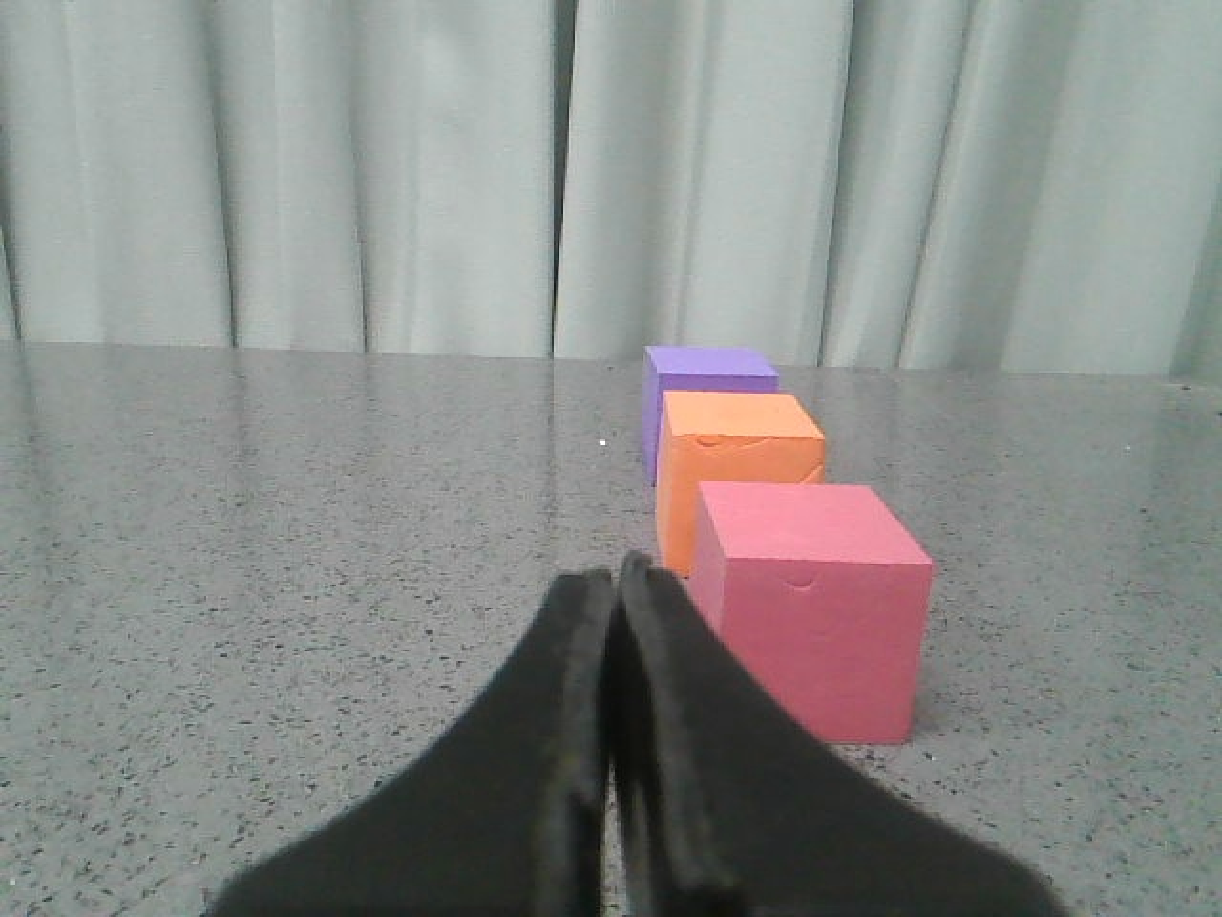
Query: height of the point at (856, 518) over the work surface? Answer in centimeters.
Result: approximately 5.9 cm
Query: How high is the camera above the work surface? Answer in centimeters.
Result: approximately 17.2 cm
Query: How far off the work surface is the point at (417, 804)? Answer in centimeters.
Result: approximately 12.5 cm
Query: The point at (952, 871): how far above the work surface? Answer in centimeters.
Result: approximately 12.7 cm
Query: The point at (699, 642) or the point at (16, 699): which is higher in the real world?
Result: the point at (699, 642)
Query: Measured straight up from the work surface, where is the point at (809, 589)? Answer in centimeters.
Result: approximately 5.0 cm
